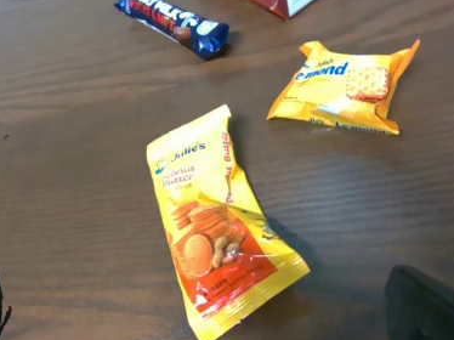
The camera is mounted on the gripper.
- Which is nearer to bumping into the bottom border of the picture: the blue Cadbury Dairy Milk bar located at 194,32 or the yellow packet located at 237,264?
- The yellow packet
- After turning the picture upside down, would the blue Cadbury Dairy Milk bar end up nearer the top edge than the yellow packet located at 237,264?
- No
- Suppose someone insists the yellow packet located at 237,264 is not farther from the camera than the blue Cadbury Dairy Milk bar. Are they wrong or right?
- Right
